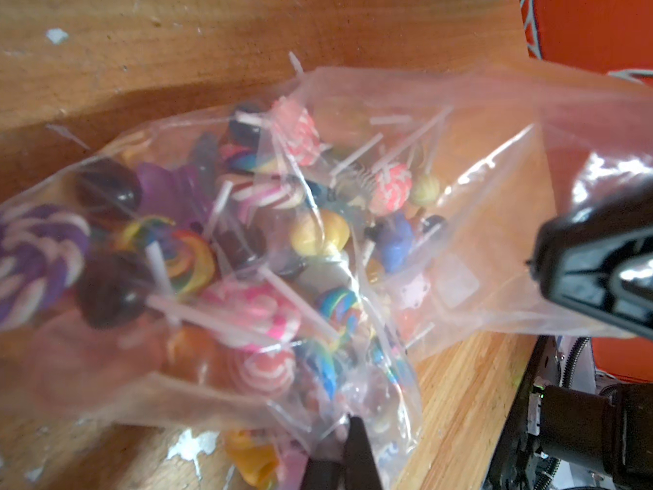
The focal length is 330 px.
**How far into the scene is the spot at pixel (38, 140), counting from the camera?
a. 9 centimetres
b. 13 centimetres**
a

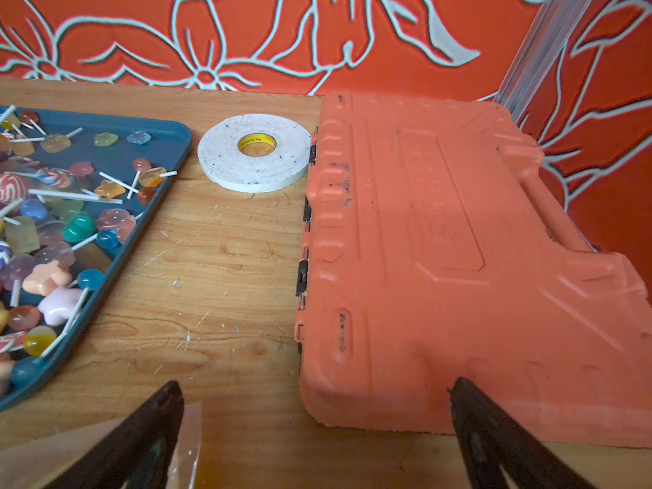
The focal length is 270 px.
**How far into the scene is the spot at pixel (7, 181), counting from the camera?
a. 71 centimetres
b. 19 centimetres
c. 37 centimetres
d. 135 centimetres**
b

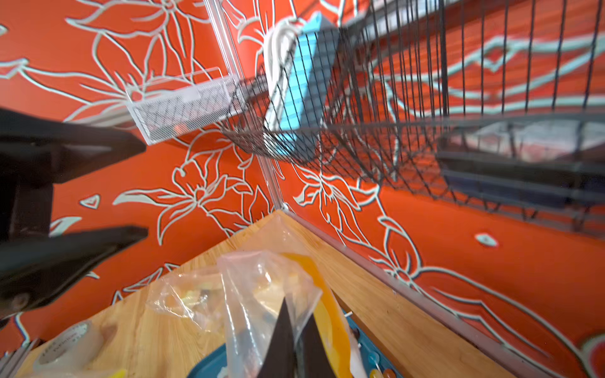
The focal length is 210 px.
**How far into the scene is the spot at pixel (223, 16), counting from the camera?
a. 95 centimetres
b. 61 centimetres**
b

